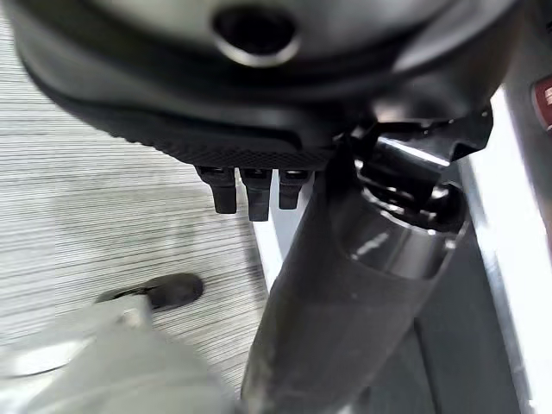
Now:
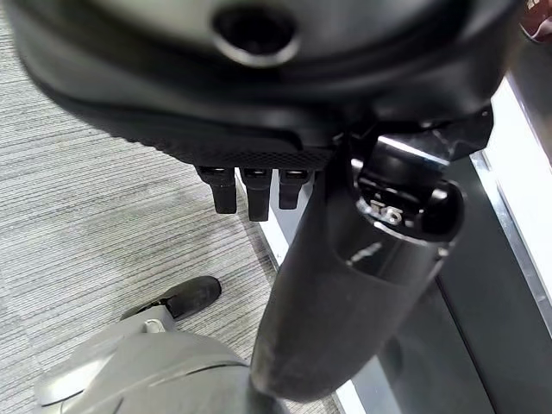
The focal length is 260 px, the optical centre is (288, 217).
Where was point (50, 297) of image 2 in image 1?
[30, 262]
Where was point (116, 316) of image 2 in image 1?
[93, 294]
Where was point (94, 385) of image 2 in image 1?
[69, 370]
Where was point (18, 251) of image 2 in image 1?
[9, 209]
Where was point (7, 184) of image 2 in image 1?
[15, 139]
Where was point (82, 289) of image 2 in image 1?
[64, 260]
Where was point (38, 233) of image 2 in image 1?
[34, 195]
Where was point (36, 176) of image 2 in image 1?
[46, 138]
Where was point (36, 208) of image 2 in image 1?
[38, 170]
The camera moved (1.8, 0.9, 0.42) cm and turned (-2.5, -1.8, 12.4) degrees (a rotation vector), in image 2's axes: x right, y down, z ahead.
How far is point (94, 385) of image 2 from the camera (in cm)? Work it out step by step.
In image 1: (69, 370)
Lens distortion: small
Without the rotation = (69, 370) rotated by (2.5, 1.8, -12.4) degrees = (123, 392)
Disparity in x = 123 - 94 = 29 px
Pixels from centre = 123 - 288 = -165 px
Depth = (focal length * move right - pixels from centre * move ahead) / disparity = (260 * 1.8 - (-165) * 0.42) / 29 = (468 - (-69.3)) / 29 = 537.3 / 29 = 18.5 cm
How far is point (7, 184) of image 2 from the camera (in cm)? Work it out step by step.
In image 1: (15, 139)
Lens distortion: small
Without the rotation = (15, 139) rotated by (2.5, 1.8, -12.4) degrees = (18, 188)
Disparity in x = 18 - 7 = 11 px
Pixels from centre = 18 - 288 = -270 px
Depth = (focal length * move right - pixels from centre * move ahead) / disparity = (260 * 1.8 - (-270) * 0.42) / 11 = (468 - (-113.4)) / 11 = 581.4 / 11 = 52.9 cm
